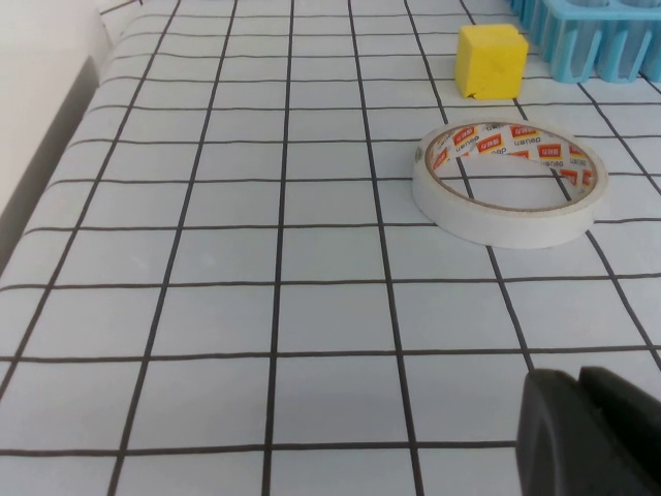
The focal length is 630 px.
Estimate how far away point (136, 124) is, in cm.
40.1
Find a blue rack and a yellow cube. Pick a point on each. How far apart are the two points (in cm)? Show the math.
Blue rack: at (611, 36), depth ~ 42.0 cm
Yellow cube: at (492, 51), depth ~ 40.1 cm
Difference across the image ~ 8.5 cm
Depth difference = 42.0 - 40.1 = 1.9 cm
Distance = sqrt(difference across the image**2 + depth difference**2) = sqrt(8.5**2 + 1.9**2) = 8.7 cm
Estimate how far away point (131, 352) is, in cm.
25.3
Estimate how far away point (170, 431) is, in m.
0.225
